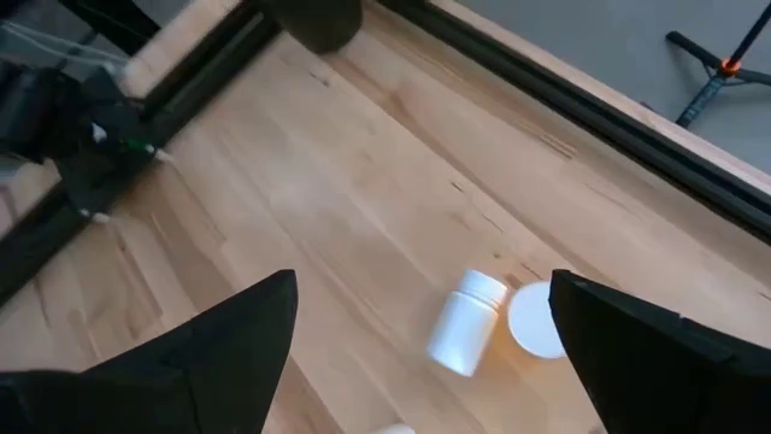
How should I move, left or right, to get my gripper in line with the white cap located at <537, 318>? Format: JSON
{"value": "right"}
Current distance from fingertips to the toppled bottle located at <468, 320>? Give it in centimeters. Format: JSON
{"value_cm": 17.9}
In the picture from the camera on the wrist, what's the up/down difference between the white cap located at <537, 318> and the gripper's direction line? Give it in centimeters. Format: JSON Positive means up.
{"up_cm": -8.5}
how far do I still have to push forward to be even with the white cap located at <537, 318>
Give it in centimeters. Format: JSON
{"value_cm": 10.3}
